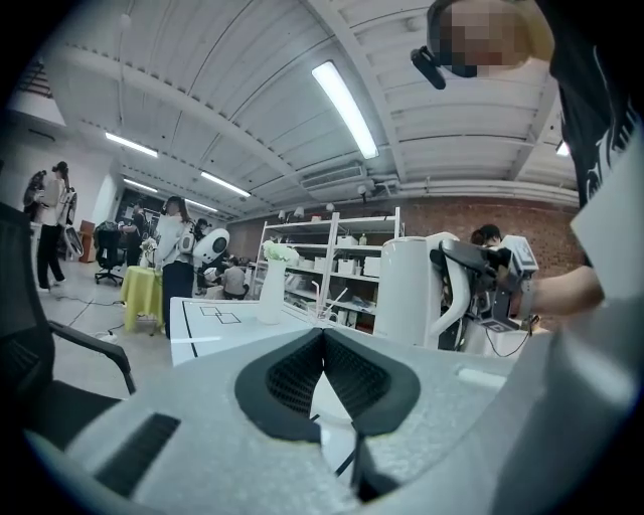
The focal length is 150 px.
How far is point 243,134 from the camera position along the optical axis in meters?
1.883

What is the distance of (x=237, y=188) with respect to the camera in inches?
122.53

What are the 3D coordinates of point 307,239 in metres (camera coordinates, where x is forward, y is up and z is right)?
(3.500, 0.349, -0.346)

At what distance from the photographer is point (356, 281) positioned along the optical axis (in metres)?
2.736

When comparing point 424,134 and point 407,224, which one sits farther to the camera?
point 407,224

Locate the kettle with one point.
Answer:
[413,291]

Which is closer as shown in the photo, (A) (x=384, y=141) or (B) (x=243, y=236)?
(A) (x=384, y=141)

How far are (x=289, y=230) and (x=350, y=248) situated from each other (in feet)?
5.622

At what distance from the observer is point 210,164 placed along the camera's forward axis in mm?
2747

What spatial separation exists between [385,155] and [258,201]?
3.955 metres

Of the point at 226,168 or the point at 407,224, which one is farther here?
the point at 226,168

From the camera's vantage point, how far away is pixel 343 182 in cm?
261.2

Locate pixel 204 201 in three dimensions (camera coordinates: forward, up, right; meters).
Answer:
(4.401, 1.870, -4.116)

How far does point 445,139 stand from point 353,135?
52.01 inches

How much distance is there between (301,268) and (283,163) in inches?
79.96

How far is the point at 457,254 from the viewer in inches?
6.84

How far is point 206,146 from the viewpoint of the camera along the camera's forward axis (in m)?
2.157

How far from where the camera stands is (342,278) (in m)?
2.903
